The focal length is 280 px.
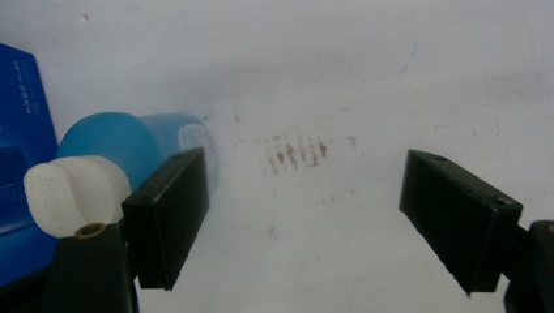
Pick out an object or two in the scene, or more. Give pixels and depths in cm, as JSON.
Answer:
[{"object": "box", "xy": [20, 131], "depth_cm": 24.1}, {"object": "white cap", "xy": [69, 196], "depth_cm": 9.7}, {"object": "bottle", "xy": [131, 140], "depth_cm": 13.0}]

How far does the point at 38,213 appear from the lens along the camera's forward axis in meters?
0.10

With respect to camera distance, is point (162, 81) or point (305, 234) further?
point (305, 234)

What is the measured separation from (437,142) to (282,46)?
0.19 meters

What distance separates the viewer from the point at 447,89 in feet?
0.98

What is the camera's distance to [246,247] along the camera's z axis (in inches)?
12.04

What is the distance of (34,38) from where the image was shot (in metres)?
0.27

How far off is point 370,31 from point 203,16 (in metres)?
0.17

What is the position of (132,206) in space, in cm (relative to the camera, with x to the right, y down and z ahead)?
(-3.5, 1.2, 6.8)

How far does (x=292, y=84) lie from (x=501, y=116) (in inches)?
9.08

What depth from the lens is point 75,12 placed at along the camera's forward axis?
0.27 m

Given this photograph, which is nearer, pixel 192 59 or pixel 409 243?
pixel 192 59

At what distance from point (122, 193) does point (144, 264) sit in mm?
49

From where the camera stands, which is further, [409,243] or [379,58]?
[409,243]

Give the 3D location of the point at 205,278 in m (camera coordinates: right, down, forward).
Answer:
(-0.078, 0.133, 0.307)

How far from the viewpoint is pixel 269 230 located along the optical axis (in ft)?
1.00

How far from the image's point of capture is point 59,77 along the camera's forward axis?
27.7 cm

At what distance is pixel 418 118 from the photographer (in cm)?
30.1
